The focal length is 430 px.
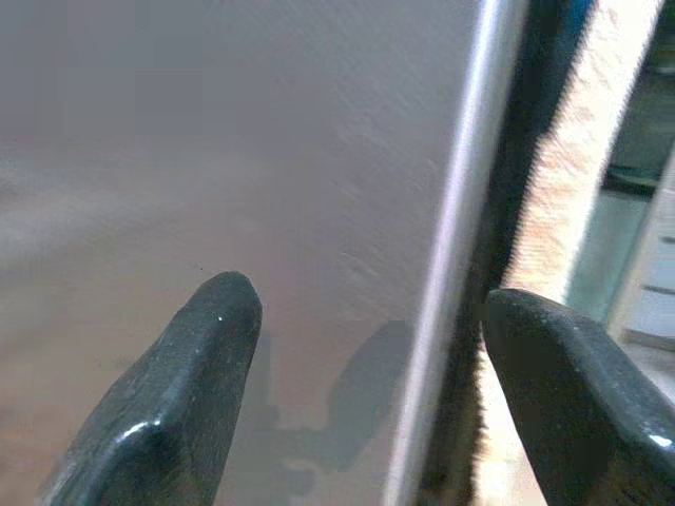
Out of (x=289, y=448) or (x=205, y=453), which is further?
(x=289, y=448)

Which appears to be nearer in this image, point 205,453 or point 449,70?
point 205,453

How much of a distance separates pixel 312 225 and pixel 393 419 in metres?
0.090

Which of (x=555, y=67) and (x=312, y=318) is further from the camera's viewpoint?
(x=312, y=318)

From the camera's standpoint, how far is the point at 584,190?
5.79 inches

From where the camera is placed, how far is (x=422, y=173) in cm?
14.3

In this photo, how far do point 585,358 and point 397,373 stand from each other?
0.115 metres

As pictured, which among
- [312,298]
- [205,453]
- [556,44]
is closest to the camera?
[205,453]

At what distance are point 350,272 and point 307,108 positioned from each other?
0.062 m

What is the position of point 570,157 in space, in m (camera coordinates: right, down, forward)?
(0.074, -0.033, 0.138)

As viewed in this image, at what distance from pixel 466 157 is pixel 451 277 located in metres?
0.042

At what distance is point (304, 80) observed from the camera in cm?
14.3

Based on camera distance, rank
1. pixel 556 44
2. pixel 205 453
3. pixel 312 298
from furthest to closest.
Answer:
1. pixel 312 298
2. pixel 556 44
3. pixel 205 453

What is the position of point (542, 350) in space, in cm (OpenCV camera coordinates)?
(3.6, 1.6, 7.5)

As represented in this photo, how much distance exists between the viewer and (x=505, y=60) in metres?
0.127

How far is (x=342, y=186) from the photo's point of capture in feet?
0.503

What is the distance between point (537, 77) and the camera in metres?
0.127

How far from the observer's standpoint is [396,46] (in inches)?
5.18

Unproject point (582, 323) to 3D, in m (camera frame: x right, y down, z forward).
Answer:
(0.041, 0.011, 0.073)

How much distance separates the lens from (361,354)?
0.178 meters

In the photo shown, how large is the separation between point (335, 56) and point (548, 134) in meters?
0.071

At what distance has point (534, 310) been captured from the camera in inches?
3.17

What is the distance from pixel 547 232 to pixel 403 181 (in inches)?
2.08
